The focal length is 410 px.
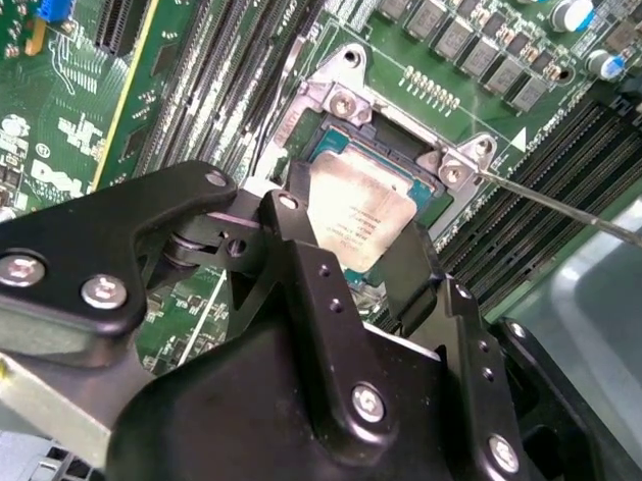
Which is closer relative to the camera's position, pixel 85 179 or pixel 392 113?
pixel 392 113

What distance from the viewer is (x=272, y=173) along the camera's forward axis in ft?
0.498

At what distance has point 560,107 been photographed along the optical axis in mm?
135

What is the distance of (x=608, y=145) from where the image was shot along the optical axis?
0.456 feet

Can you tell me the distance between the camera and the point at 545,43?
0.125 metres

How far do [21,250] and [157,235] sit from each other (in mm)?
28

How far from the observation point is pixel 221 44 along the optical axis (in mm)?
128

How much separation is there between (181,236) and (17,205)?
11.1 centimetres

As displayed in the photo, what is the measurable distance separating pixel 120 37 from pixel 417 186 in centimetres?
10.9

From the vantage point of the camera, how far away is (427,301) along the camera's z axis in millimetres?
126

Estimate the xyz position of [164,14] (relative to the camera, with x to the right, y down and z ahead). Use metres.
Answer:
(-0.041, -0.059, 0.103)

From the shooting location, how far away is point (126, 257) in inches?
2.85

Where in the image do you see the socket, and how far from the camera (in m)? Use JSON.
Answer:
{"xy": [395, 148], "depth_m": 0.145}

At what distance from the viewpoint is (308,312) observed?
76 millimetres

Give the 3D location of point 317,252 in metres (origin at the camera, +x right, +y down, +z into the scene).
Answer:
(-0.001, 0.003, 0.094)

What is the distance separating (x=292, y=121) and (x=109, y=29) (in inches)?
2.44

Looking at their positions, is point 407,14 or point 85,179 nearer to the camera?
point 407,14
